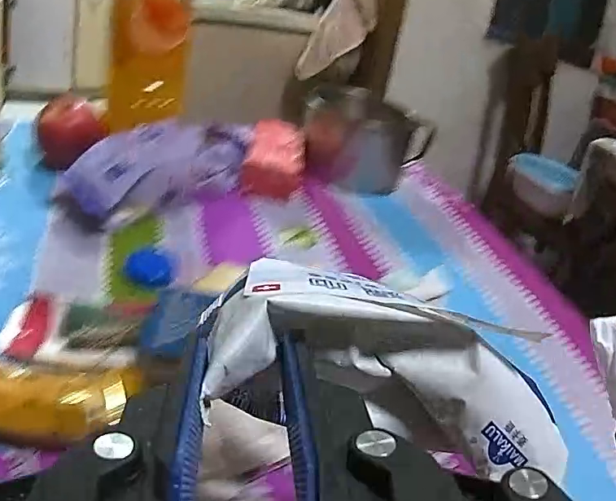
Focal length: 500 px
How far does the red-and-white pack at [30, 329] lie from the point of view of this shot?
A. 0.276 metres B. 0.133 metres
A.
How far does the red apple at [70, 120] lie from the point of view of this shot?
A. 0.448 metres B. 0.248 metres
A.
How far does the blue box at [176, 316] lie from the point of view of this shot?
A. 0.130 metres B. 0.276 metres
B.
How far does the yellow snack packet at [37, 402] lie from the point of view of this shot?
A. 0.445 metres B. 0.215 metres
B.
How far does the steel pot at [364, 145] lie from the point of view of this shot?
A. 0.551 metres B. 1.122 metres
A.
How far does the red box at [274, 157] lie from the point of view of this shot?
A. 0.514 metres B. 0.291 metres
A.
